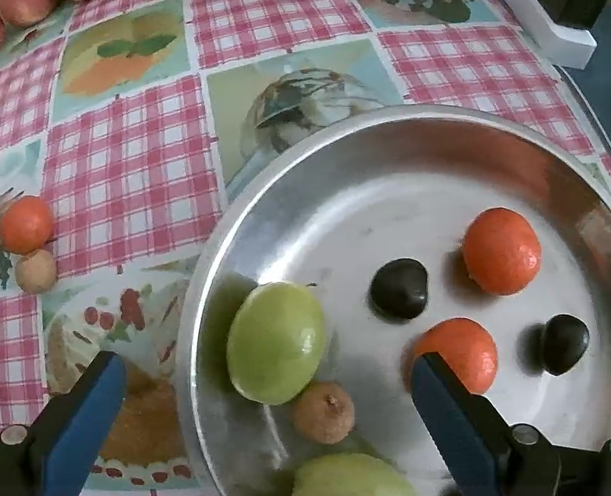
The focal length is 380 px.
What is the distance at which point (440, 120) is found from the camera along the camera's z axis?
17.2 cm

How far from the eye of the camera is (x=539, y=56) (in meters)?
0.226

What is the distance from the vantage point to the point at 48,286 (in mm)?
178

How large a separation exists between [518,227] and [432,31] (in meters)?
0.170

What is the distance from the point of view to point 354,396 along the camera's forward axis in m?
0.162

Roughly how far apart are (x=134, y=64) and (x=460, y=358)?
0.906 feet

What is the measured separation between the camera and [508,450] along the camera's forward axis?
0.215ft

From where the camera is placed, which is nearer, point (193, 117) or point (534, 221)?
point (534, 221)

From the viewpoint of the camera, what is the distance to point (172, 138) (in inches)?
8.38

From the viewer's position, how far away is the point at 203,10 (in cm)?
25.5

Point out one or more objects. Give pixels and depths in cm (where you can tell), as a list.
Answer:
- small brown fruit [324, 412]: 14.1 cm
- power strip [567, 43]
- steel plate [393, 148]: 18.0 cm

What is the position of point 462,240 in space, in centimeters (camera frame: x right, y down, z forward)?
(8.0, -0.4, 18.3)

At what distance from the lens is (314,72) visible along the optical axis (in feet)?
0.736

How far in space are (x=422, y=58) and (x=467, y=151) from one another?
0.295 feet

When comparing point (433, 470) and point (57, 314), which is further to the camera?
point (57, 314)

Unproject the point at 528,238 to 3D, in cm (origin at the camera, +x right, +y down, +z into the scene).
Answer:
(9.9, -0.5, 14.8)

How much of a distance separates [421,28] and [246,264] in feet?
0.698

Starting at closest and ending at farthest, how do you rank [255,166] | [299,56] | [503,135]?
[503,135]
[255,166]
[299,56]
